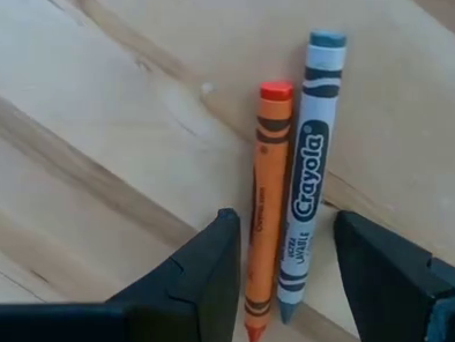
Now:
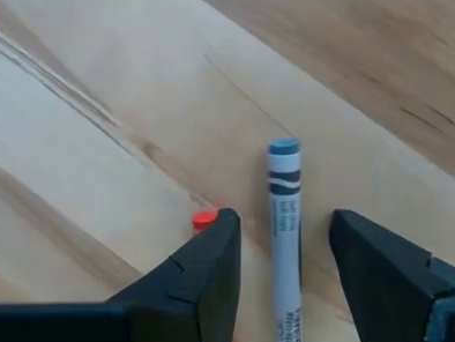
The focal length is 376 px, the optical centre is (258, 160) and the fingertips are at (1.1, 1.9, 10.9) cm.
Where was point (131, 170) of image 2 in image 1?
[71, 33]
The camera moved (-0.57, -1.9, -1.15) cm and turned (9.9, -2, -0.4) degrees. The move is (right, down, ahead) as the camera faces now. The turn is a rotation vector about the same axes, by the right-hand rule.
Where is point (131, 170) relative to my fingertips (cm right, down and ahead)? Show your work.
In image 1: (71, 33)
Lens distortion: small
Corrected for the turn = (71, 33) rotated by (-9.9, 2, 0.4) degrees = (95, 102)
Disparity in y = 102 - 170 = -68 px
Pixels from centre = 102 - 160 = -58 px
Depth = (focal length · move down - pixels from centre · move ahead) / disparity = (376 · (-1.9) - (-58) · (-1.15)) / (-68) = (-714.4 - 66.7) / (-68) = -781.1 / (-68) = 11.5 cm
Right of the camera = (x - centre x) · depth / focal length = (131 - 258) · 11.5 / 376 = -3.9 cm
Down from the camera = (y - centre y) · depth / focal length = (170 - 160) · 11.5 / 376 = 0.3 cm
From the fingertips = (right, down, depth) - fingertips = (-3.9, 0.3, 11.5) - (1.1, 1.9, 10.9) = (-5.0, -1.6, 0.6) cm
If I closed now, would that point be between the fingertips? maybe
